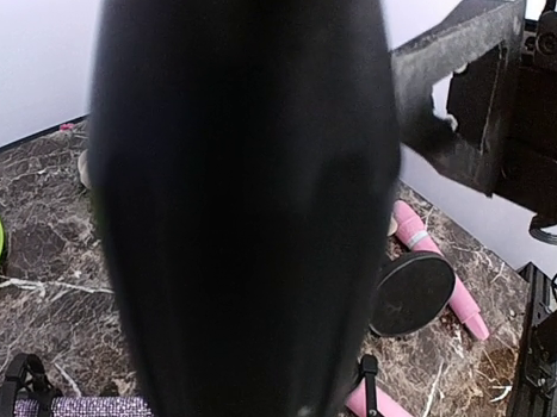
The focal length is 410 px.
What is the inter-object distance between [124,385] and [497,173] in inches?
12.41

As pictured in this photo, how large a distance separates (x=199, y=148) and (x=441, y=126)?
78 millimetres

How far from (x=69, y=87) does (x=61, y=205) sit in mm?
210

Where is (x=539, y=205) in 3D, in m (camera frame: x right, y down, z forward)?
(0.090, -0.002, 0.122)

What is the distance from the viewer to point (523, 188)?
12.6 cm

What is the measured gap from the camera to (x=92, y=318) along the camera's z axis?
339 mm

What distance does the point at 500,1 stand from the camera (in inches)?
4.07

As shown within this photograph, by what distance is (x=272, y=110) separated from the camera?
0.114 feet

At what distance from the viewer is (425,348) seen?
17.91 inches

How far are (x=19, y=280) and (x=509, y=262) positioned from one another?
0.827m

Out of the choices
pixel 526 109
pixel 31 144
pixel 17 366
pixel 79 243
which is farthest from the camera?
pixel 31 144

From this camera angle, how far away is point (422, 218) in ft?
2.174

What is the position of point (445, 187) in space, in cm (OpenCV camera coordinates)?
(33.0, -4.4, 76.4)

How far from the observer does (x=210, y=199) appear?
3.7cm

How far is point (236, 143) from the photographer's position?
1.38 inches

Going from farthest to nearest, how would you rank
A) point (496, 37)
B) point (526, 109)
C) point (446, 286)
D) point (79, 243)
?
1. point (446, 286)
2. point (79, 243)
3. point (526, 109)
4. point (496, 37)

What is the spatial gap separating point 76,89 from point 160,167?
602 mm

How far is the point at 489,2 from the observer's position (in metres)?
0.104

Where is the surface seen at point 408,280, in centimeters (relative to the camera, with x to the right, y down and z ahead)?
(13.6, 7.3, 40.9)

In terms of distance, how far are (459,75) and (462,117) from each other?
0.046 feet

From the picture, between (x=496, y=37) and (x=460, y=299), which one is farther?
(x=460, y=299)

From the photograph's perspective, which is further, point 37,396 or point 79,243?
point 79,243
